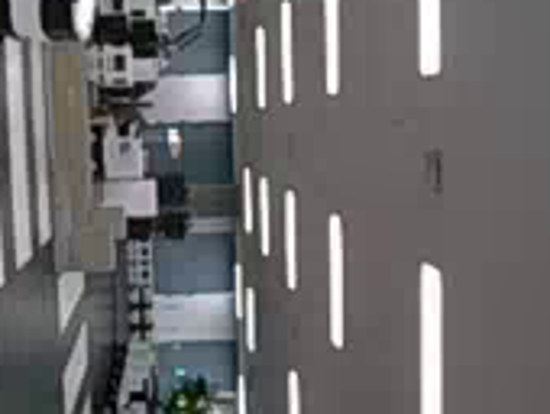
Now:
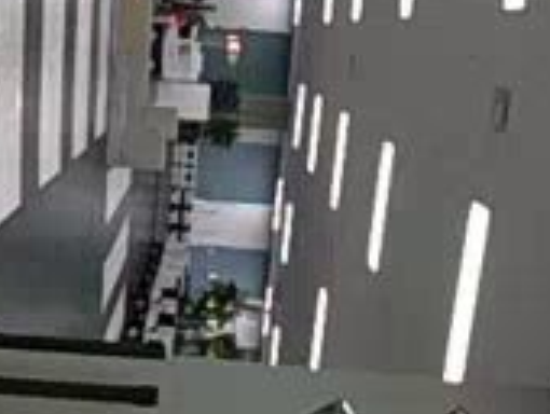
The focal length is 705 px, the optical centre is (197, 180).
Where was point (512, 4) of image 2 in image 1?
[429, 69]
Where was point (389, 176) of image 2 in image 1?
[340, 249]
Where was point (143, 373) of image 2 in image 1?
out of view
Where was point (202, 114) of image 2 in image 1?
[150, 210]
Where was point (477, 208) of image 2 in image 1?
[427, 270]
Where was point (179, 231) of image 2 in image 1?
[141, 330]
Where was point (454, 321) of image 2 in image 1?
[423, 389]
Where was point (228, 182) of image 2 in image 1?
[186, 275]
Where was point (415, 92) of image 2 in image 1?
[353, 163]
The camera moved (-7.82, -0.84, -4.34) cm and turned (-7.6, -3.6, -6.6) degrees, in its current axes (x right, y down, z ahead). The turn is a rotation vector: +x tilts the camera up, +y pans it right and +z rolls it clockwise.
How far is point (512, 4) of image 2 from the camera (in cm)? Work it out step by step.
Same point in image 1: (429, 69)
Lens distortion: small
Corrected for the turn = (429, 69) rotated by (7.6, 3.6, 6.6) degrees = (504, -1)
Parallax in x = 504 - 512 = -8 px, too small to triangulate
Depth by eye ~ 402.6 cm
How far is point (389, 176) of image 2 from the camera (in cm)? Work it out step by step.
Same point in image 1: (340, 249)
Lens distortion: small
Corrected for the turn = (340, 249) rotated by (7.6, 3.6, 6.6) degrees = (382, 174)
Parallax in x = 382 - 389 = -7 px, too small to triangulate
Depth by eye ~ 653.6 cm
